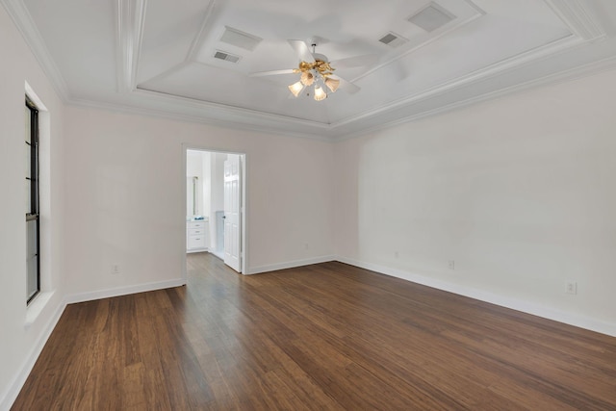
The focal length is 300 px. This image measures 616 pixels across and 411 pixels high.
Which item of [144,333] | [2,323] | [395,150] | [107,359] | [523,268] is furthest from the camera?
[395,150]

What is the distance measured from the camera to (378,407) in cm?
190

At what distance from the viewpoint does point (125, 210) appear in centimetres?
414

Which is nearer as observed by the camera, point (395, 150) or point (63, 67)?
point (63, 67)

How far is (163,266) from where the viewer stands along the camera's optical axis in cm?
442

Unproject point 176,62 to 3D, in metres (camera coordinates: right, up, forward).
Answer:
(-1.46, 1.59, 3.29)

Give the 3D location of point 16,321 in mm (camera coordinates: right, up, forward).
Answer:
(-2023, -803, 2059)

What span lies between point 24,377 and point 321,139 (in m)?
5.27

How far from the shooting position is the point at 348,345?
2703mm

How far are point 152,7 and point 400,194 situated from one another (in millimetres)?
4052

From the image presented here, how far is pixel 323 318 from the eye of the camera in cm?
331

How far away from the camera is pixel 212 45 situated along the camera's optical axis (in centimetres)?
310

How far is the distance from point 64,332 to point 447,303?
14.0 feet

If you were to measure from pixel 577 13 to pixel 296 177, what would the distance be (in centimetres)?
429

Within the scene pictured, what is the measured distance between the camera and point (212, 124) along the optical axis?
4.82 metres

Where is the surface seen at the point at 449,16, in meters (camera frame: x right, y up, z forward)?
(1.28, 1.70, 2.67)

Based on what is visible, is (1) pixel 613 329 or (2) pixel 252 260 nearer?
(1) pixel 613 329

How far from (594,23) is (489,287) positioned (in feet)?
9.46

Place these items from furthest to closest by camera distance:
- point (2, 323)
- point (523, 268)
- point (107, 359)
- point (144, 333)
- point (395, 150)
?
point (395, 150) > point (523, 268) > point (144, 333) > point (107, 359) > point (2, 323)

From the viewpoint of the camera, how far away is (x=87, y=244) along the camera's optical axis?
12.8 feet

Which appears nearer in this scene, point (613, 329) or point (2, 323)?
point (2, 323)

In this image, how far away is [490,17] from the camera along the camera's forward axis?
8.69 feet

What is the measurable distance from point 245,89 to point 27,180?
8.50ft
